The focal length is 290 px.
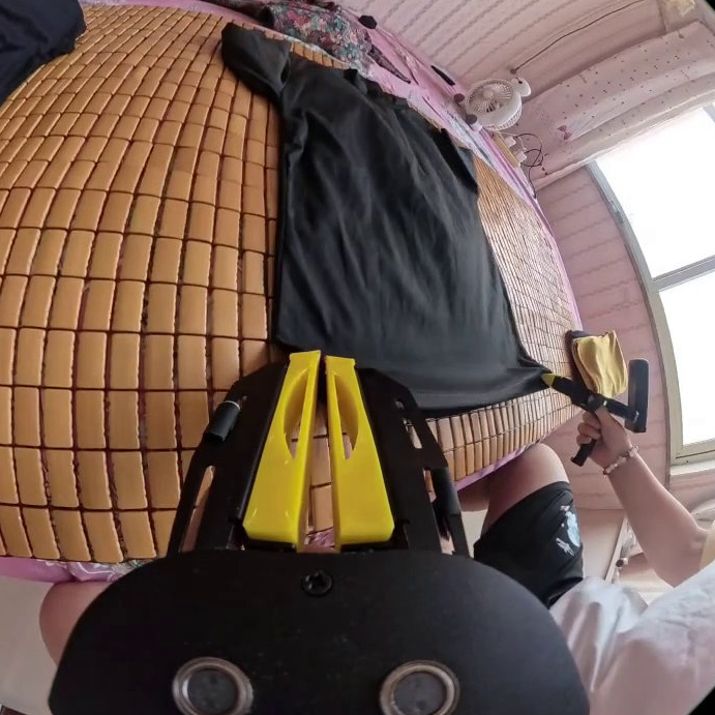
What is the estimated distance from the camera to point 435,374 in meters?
0.369

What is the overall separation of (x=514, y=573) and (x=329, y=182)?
654mm

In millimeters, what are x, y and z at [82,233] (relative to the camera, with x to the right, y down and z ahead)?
(-222, -103, 155)

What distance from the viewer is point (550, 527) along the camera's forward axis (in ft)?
1.320

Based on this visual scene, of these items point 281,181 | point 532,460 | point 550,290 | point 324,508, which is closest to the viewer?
point 324,508

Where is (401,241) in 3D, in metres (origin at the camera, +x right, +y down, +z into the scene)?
(0.066, -0.165, 0.398)

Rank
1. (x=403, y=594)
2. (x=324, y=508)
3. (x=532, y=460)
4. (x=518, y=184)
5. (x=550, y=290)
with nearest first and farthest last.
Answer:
(x=403, y=594)
(x=324, y=508)
(x=532, y=460)
(x=550, y=290)
(x=518, y=184)

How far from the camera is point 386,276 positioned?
1.166 feet

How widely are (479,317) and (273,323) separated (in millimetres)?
373

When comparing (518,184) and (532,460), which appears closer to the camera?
(532,460)

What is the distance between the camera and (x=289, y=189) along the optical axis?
11.26 inches

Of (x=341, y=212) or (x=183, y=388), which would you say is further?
(x=341, y=212)

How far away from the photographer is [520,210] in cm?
95.8

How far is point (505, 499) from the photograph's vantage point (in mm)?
518

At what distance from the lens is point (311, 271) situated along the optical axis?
285 mm

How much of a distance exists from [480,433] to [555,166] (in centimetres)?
210.2

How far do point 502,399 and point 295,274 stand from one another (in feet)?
1.274

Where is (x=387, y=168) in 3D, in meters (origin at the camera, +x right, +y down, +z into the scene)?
(0.057, -0.321, 0.434)

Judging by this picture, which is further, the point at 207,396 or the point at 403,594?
the point at 207,396

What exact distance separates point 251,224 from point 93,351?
0.185 meters

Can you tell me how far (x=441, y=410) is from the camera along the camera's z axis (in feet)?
1.138

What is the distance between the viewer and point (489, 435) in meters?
0.429

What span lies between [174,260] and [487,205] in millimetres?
804
